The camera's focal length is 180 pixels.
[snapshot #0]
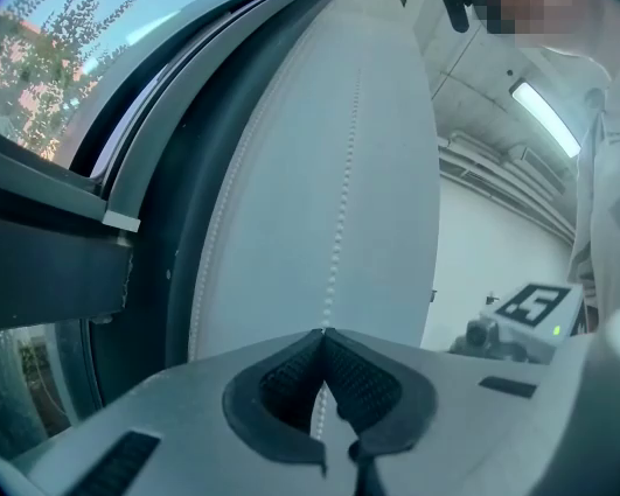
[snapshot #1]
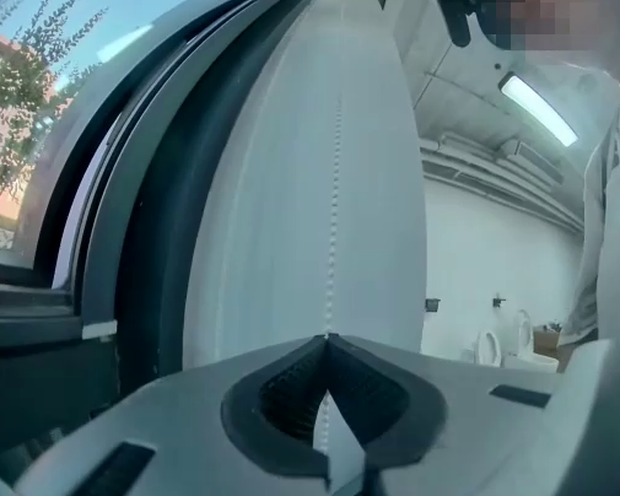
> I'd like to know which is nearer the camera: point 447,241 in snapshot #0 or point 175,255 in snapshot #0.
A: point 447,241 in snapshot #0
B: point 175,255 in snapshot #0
B
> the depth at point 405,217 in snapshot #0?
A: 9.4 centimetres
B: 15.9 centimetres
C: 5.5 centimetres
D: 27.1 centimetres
B
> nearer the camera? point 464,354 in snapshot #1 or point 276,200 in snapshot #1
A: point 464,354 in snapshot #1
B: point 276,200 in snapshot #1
B
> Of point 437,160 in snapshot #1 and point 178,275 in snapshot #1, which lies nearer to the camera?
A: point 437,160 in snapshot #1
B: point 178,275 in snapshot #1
B
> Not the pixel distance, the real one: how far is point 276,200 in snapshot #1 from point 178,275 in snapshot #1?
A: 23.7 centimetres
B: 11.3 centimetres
B
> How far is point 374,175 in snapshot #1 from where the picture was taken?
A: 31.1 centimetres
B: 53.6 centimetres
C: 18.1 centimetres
C
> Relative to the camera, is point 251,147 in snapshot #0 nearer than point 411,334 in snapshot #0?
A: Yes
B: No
B
